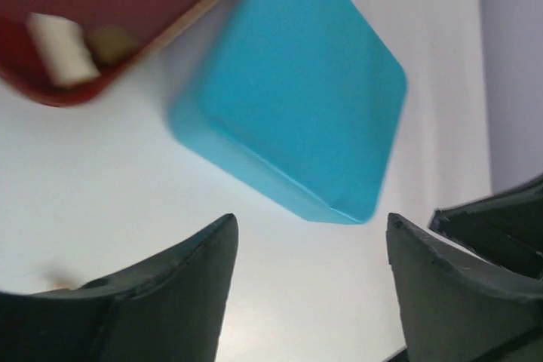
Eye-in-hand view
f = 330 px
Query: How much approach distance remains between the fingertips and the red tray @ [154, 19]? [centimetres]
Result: 16.3cm
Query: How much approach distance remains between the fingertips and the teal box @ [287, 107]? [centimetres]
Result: 11.4cm
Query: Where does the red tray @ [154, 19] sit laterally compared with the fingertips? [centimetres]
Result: 11.6cm to the left
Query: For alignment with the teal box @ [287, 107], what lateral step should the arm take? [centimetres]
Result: 1.8cm to the left
